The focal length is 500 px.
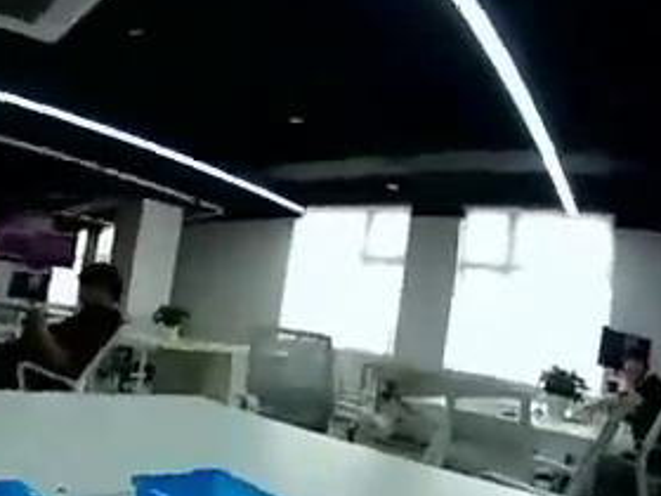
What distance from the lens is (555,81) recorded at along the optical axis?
9.133 feet

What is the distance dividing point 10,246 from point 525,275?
439.1 centimetres

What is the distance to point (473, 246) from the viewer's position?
490.7 cm

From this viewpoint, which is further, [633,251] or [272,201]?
[272,201]

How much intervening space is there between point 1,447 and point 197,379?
3.77 metres

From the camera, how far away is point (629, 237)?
424.4cm

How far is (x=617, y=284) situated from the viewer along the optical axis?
4185 mm

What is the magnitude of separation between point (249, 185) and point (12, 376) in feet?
11.01

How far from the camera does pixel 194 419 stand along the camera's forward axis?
38.30 inches

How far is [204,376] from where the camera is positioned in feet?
13.49

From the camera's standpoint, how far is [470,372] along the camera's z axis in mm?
4609

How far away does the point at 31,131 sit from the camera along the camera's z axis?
384.9 centimetres

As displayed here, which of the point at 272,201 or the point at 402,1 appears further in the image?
the point at 272,201

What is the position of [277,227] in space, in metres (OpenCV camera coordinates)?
(-0.560, -0.217, 5.327)

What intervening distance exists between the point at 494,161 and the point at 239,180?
242.3 cm

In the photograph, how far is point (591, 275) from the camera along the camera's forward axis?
4.31 meters

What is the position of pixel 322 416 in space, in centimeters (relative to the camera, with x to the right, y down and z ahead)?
(-3.1, 79.6, 226.8)

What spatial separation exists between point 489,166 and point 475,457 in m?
2.67

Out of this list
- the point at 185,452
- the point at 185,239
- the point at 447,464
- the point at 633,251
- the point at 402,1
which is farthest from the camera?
the point at 185,239

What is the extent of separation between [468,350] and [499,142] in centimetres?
203.2

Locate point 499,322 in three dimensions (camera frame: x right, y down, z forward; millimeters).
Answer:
(1647, 659, 4616)

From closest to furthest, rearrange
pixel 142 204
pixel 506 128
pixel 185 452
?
pixel 185 452, pixel 506 128, pixel 142 204
